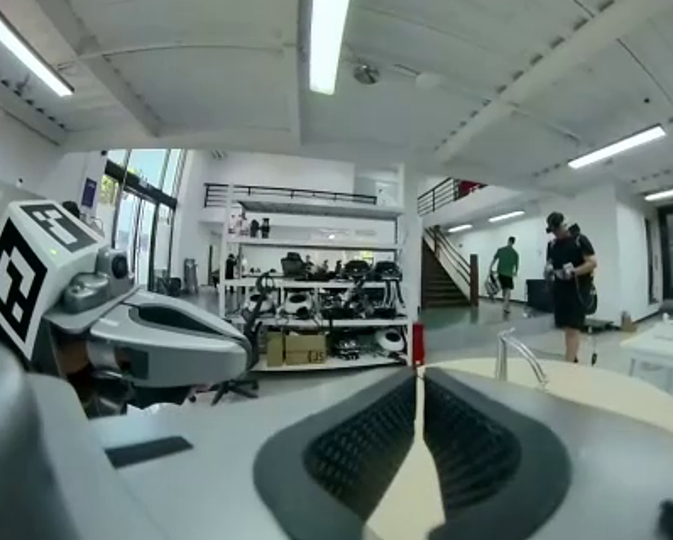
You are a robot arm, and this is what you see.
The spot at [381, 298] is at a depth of 2.964m.
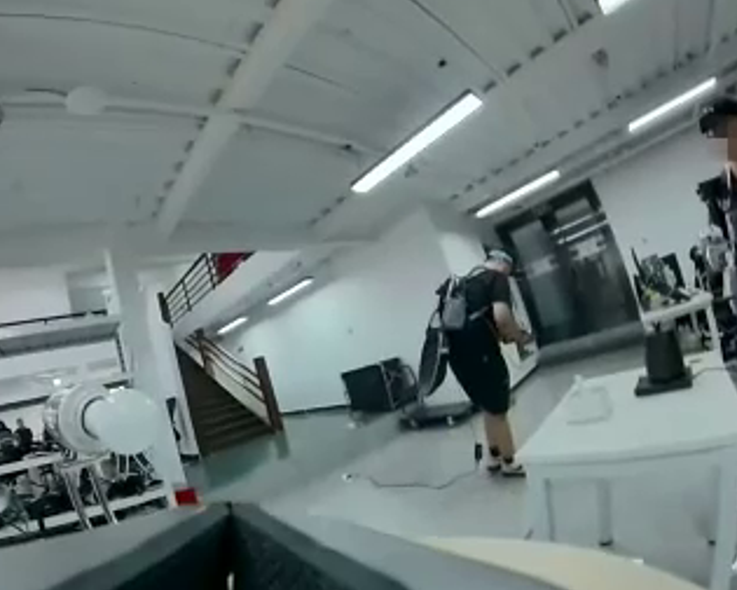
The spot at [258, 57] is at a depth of 1.743m.
